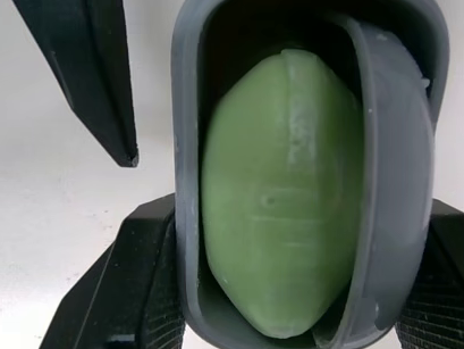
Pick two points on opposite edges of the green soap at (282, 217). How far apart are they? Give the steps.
True span ≈ 4.3 cm
Edge pixels: (282, 50), (282, 338)
Span in pixels = 338 - 50 = 288 px
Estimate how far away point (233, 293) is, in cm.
6.8
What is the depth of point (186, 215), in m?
0.069
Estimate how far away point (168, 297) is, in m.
0.068
